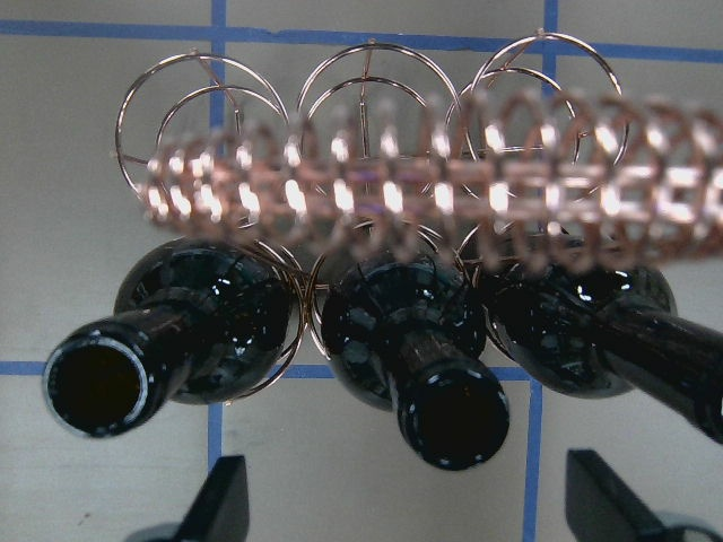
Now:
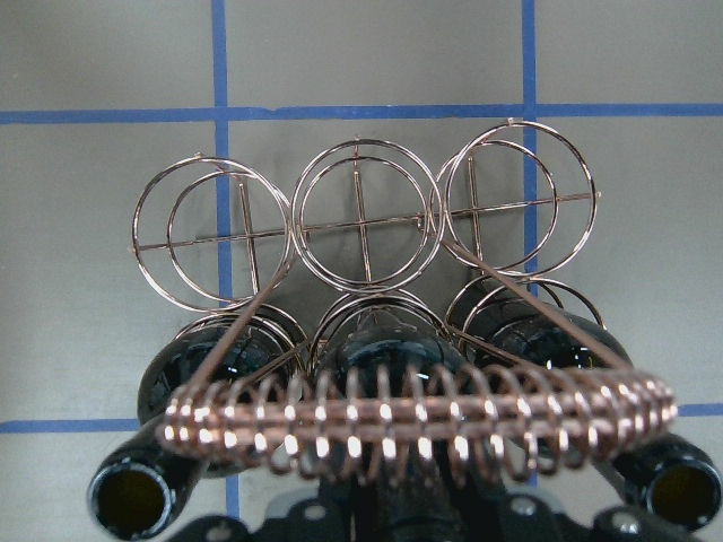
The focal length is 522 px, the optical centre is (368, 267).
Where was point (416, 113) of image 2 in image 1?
[429, 44]
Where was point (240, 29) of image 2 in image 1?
out of view
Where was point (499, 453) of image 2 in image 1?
moved
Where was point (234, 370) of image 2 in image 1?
[226, 282]
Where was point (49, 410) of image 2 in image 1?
[17, 350]
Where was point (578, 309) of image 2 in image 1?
hidden
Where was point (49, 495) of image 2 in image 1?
[14, 442]
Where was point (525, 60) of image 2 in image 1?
out of view
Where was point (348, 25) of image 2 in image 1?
out of view
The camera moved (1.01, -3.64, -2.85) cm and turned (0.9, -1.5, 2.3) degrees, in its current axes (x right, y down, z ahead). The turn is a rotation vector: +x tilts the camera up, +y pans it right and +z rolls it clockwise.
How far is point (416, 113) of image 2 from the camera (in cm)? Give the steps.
In image 1: (429, 44)
Lens distortion: small
With the camera's turn undone = (429, 44) rotated by (-0.9, 1.5, -2.3) degrees = (434, 50)
Parallax in y = 50 - 113 = -63 px
Pixels from centre = 50 - 267 = -217 px
Depth = (focal length * move down - pixels from centre * move ahead) / parallax = (522 * (-3.64) - (-217) * (-2.85)) / (-63) = (-1900.08 - 618.45) / (-63) = -2518.53 / (-63) = 40.0 cm
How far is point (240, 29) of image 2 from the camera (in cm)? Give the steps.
In image 1: out of view, so can't triangulate
Depth ~ 39.3 cm
